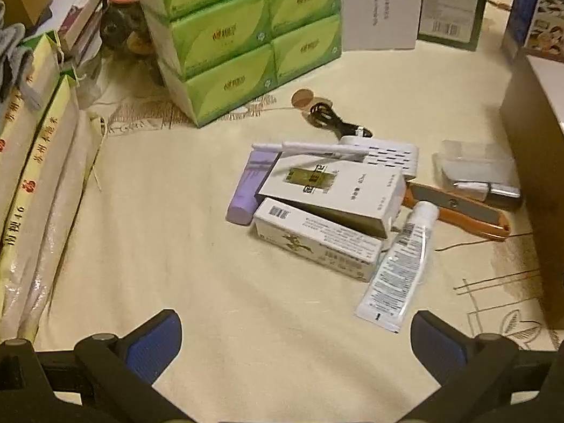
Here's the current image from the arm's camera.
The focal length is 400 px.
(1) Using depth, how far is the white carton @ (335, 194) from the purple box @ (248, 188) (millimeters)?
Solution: Estimated: 102 mm.
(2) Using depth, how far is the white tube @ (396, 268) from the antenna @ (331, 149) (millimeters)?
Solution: Estimated: 135 mm.
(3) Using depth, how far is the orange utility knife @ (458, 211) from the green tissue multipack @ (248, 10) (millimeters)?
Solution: Estimated: 345 mm.
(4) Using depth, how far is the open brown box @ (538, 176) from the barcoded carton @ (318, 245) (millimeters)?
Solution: Estimated: 267 mm.
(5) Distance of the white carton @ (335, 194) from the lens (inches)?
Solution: Looks like 15.0 in.
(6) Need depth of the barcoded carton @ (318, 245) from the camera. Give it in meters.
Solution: Somewhere near 0.379 m.
